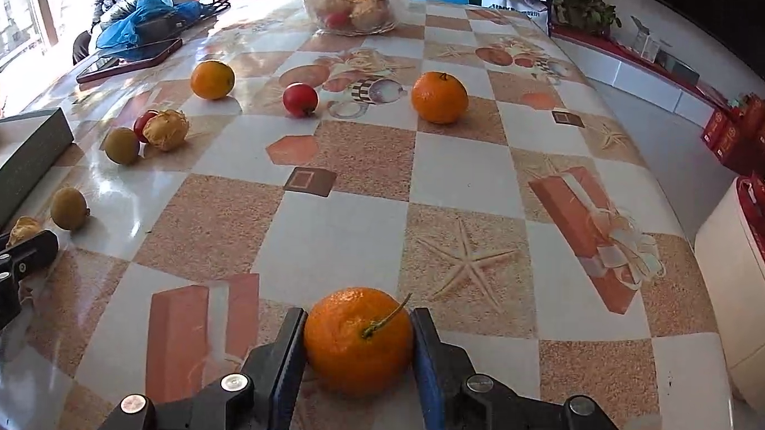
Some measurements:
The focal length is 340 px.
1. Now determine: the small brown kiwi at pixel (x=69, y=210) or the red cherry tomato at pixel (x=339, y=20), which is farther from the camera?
the red cherry tomato
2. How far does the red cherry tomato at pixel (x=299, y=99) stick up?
1.8 centimeters
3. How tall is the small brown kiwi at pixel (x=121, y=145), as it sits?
2.2 centimeters
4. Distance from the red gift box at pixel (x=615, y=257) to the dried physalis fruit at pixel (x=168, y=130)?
27.1 centimeters
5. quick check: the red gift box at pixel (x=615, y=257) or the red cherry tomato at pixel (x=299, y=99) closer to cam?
the red gift box
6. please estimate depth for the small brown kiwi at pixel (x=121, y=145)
18.3 centimeters
